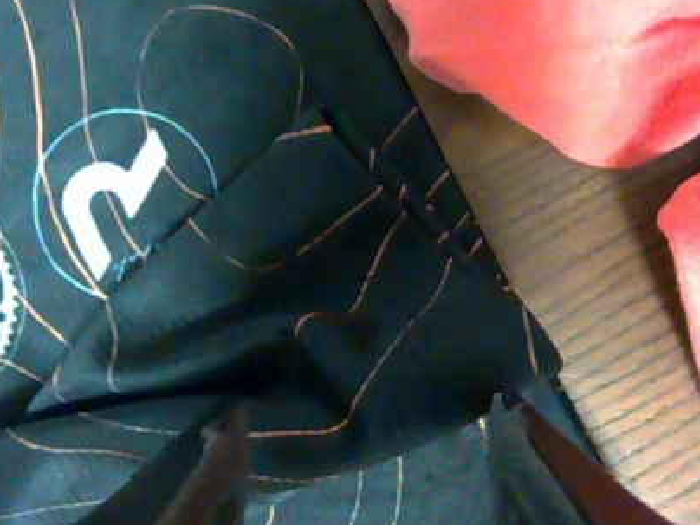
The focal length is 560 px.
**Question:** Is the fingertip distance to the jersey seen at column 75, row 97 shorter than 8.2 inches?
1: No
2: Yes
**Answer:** 2: Yes

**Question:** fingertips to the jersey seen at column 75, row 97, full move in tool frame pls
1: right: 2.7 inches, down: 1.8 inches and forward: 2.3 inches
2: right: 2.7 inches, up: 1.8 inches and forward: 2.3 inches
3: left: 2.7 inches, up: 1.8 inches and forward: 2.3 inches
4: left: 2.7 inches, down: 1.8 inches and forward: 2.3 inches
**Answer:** 3: left: 2.7 inches, up: 1.8 inches and forward: 2.3 inches

